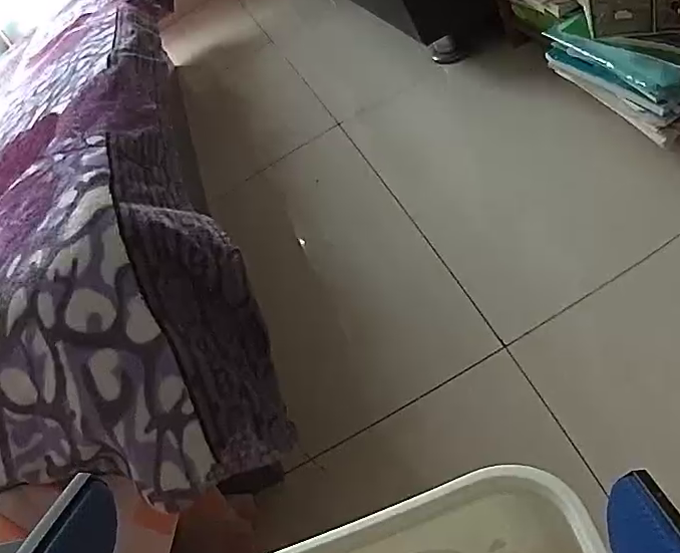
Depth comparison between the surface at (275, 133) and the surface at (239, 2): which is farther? The more distant is the surface at (239, 2).
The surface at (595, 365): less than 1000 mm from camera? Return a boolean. True
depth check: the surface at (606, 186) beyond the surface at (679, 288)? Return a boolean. True
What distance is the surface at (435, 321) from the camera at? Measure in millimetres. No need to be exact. That's 708 mm.
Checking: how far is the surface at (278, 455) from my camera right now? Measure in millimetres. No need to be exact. Roughly 508 mm from the viewpoint.
